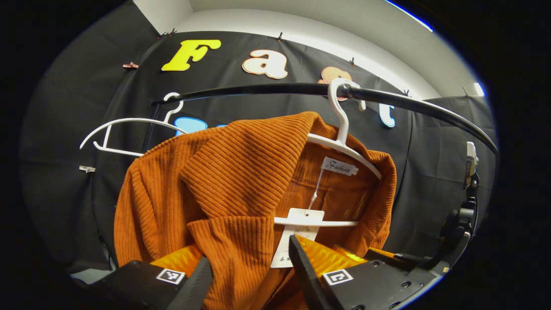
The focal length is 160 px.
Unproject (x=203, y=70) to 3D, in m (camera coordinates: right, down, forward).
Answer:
(-0.347, -0.495, 0.650)

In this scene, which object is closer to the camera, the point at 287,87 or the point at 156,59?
the point at 287,87

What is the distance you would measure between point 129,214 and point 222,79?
758 mm

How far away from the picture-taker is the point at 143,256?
84 mm

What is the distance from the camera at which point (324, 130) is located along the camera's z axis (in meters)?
0.154

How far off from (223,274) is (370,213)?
185mm

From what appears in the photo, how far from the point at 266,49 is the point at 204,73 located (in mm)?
377

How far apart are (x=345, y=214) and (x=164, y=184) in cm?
20.3

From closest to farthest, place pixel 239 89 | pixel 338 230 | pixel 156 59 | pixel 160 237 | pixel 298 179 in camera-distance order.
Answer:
pixel 160 237 → pixel 298 179 → pixel 338 230 → pixel 239 89 → pixel 156 59

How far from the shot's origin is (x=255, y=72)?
701 mm

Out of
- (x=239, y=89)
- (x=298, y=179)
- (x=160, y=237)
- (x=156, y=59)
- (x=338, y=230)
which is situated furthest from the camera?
(x=156, y=59)

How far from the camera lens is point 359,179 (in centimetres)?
18.0

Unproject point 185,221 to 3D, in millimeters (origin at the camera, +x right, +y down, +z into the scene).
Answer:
(-68, 58, 100)

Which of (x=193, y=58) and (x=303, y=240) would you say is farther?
(x=193, y=58)

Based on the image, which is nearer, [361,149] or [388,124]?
[361,149]

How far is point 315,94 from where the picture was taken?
183 mm

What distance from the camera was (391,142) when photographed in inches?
30.16

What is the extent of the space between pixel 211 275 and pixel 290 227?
0.090 m

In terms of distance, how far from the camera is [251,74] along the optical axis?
697 millimetres

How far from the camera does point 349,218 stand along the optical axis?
0.591 feet

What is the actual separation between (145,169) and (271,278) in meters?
0.194

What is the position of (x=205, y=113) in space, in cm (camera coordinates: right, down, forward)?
(-30.3, -21.2, 64.2)

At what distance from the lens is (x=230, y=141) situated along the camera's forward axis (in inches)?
4.43
